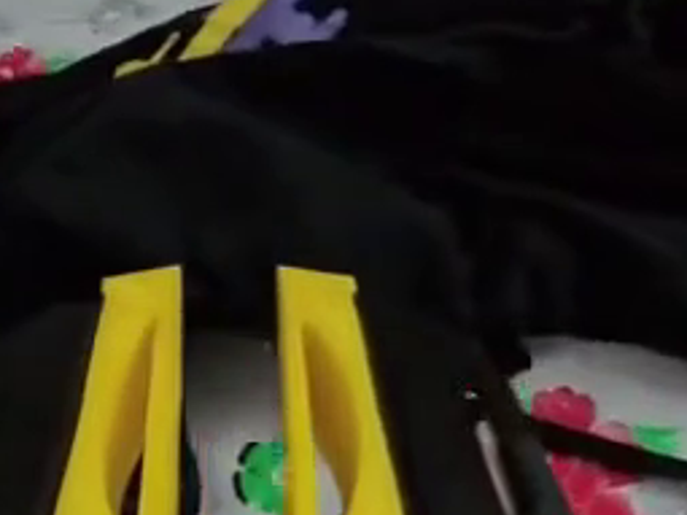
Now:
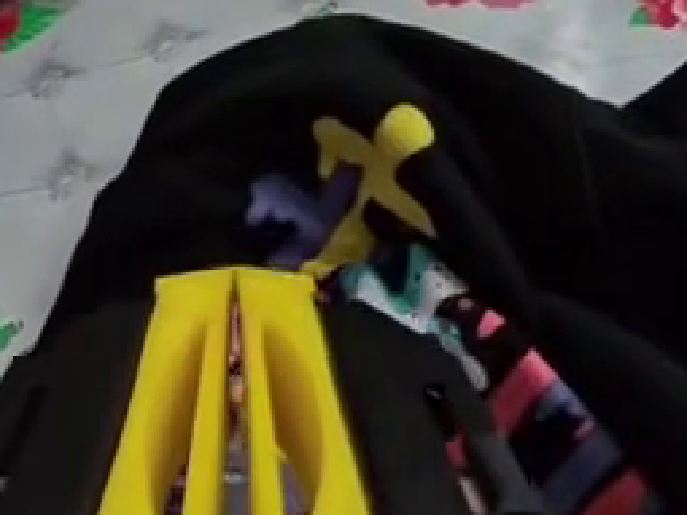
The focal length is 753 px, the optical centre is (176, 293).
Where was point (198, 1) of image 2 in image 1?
out of view
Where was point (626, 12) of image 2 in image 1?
out of view
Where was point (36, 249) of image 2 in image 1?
out of view
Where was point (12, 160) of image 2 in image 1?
out of view
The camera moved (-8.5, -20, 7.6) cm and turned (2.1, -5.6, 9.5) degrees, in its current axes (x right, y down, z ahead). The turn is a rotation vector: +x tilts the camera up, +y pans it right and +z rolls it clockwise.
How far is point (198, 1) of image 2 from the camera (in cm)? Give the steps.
Match in image 1: out of view, so can't triangulate
Depth ≈ 73.8 cm
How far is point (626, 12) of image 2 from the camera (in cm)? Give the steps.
Match in image 1: out of view, so can't triangulate
Depth ≈ 52.0 cm
